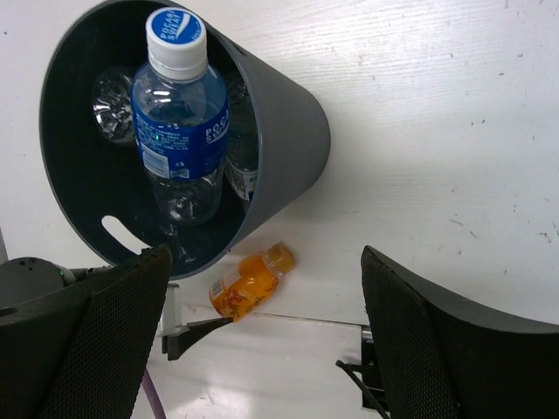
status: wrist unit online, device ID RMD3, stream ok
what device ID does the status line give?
RMD3

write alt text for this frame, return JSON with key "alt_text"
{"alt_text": "Wrist camera view of a dark bin holding clear plastic bottles, with a small orange bottle lying beside it on a pale surface"}

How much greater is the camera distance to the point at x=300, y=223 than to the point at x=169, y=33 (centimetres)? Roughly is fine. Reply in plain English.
The difference in camera distance, the point at x=300, y=223 minus the point at x=169, y=33, is 30 cm.

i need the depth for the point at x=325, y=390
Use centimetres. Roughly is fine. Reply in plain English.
The camera's distance to the point at x=325, y=390 comes out to 51 cm.

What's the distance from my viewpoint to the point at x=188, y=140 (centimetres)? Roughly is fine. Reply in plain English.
From where the picture was taken, the point at x=188, y=140 is about 21 cm away.

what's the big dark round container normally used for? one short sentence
It's normally used for collecting trash or recycling.

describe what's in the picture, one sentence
A dark bin with plastic bottles inside sits on a whitish, scuffed surface next to a small orange bottle, with dark gripper parts at the bottom of the frame.

